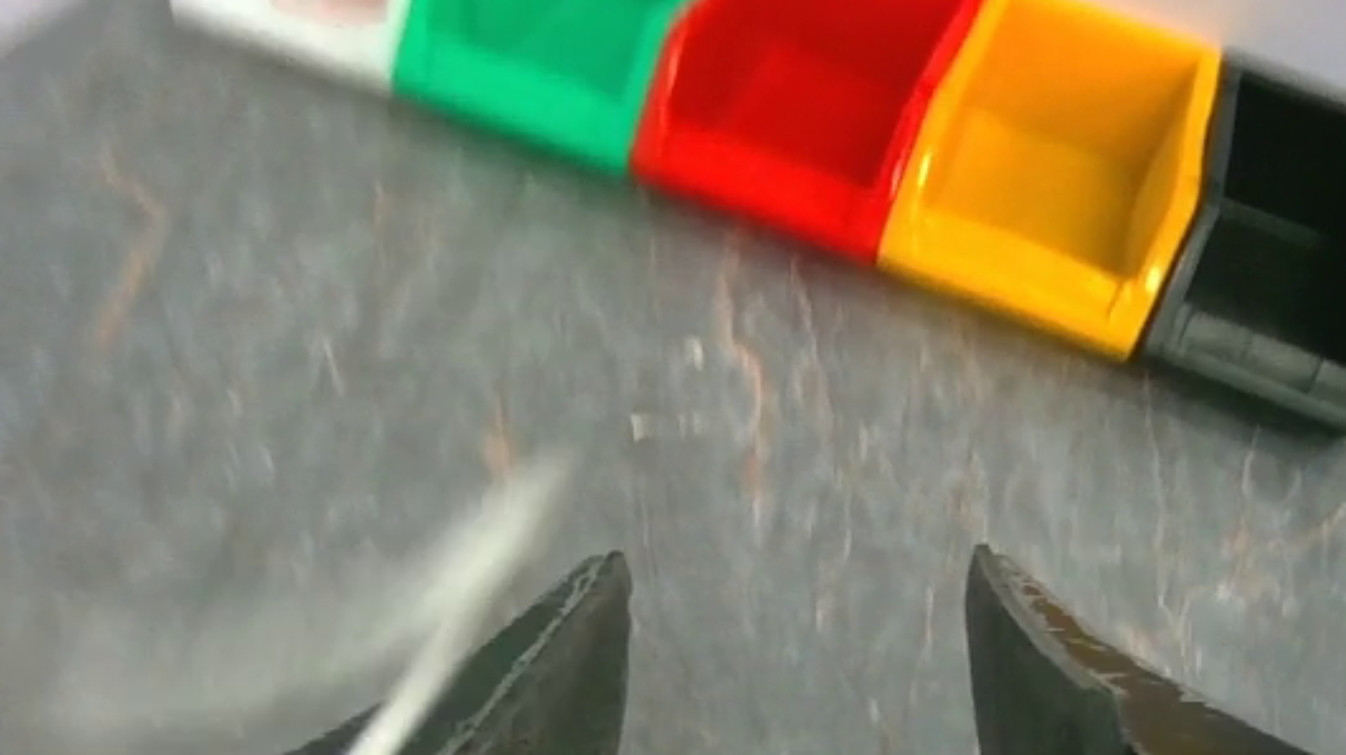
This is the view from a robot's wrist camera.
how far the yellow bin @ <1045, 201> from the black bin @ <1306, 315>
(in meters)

About 0.144 m, straight-line.

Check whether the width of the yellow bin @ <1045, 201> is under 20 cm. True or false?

True

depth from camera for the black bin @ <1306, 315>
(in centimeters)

The camera is 55.0 cm from the black bin @ <1306, 315>.

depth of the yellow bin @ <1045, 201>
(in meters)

0.572 m or so.

